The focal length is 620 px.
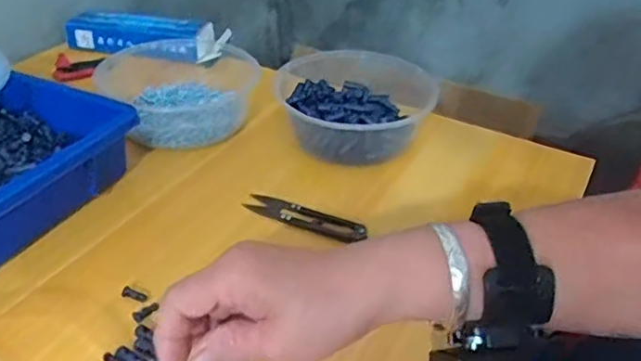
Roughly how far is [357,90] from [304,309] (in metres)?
0.339

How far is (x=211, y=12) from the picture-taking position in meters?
1.124

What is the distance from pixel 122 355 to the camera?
0.368 meters

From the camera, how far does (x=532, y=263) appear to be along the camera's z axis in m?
0.308

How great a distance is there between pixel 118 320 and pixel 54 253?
3.67 inches

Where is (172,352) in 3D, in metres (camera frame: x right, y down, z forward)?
(-0.073, 0.084, 0.308)

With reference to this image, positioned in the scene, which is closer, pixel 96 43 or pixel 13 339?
pixel 13 339

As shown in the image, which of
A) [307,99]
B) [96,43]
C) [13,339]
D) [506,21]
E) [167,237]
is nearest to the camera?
[13,339]

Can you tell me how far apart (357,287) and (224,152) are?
0.944ft

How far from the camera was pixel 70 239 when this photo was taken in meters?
0.466

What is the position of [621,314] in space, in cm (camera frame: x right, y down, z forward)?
(15.1, 6.7, 31.0)

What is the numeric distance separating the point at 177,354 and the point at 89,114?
0.274 m

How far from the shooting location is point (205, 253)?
1.468ft

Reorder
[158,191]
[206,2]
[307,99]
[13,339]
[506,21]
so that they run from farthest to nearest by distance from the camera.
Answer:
[206,2] > [506,21] > [307,99] > [158,191] > [13,339]

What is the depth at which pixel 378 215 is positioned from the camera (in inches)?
20.27

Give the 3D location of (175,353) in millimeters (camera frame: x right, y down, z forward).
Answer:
(-71, 85, 309)

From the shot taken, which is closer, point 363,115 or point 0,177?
point 0,177

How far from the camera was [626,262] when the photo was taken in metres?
0.301

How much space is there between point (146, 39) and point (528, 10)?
560 millimetres

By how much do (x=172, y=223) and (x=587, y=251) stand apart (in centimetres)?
30.1

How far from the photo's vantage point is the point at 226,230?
474 mm

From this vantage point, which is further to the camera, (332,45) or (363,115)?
(332,45)

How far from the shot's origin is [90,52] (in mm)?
719
